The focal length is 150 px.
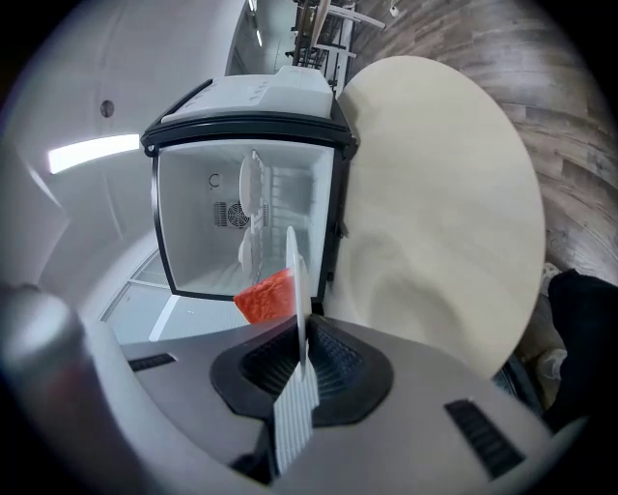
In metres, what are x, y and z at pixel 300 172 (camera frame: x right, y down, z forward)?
(-0.028, -0.261, 0.477)

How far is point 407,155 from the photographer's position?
0.151 metres

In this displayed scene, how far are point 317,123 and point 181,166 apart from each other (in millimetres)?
372

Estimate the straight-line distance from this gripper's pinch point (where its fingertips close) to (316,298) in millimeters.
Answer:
316

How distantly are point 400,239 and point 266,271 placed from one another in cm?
42.0

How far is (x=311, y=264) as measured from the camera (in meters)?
0.429

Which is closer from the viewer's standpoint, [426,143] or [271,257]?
[426,143]

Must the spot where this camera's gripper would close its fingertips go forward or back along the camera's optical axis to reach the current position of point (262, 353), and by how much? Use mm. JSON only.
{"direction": "back", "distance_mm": 42}

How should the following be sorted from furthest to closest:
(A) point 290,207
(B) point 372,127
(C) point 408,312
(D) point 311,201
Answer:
(A) point 290,207 → (D) point 311,201 → (B) point 372,127 → (C) point 408,312

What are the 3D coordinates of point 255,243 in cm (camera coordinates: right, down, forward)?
(-14.6, -1.3, 38.8)

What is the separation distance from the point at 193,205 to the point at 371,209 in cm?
51.1

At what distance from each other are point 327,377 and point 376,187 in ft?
0.861

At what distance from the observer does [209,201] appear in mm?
462

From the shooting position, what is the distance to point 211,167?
0.416m

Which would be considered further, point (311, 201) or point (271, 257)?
point (271, 257)

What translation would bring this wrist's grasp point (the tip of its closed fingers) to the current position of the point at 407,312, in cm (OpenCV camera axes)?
(13.5, 3.1, 5.4)

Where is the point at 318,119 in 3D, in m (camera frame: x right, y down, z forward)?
(0.018, -0.245, 0.227)

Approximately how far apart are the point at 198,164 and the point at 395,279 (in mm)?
597

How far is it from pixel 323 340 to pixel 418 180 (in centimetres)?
19.3

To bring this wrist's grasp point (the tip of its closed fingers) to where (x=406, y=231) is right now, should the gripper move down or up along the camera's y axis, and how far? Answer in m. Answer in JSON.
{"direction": "up", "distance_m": 0.074}

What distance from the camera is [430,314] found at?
0.416 feet

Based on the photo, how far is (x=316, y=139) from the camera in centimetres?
26.6

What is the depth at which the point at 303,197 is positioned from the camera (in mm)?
510

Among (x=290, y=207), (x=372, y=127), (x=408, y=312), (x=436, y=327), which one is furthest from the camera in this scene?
(x=290, y=207)

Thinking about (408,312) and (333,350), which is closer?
(333,350)

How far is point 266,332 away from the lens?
7.7 centimetres

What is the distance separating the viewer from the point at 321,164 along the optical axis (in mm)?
331
